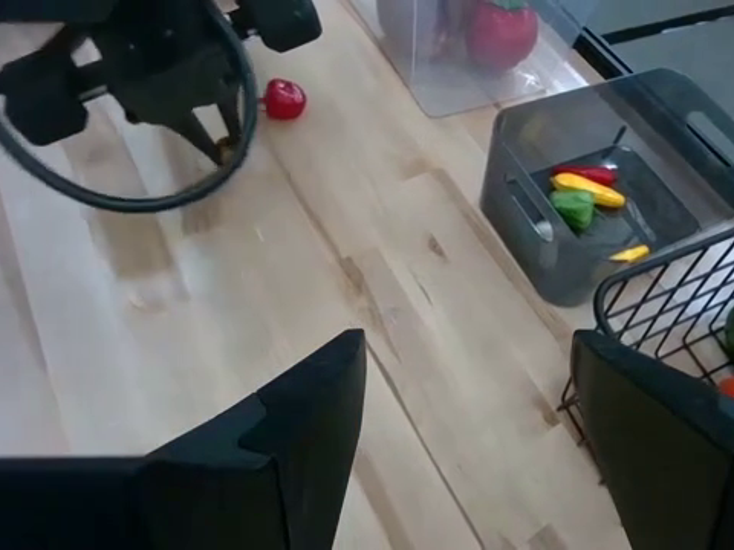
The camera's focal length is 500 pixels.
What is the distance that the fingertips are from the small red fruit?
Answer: Around 0.368 m to the small red fruit.
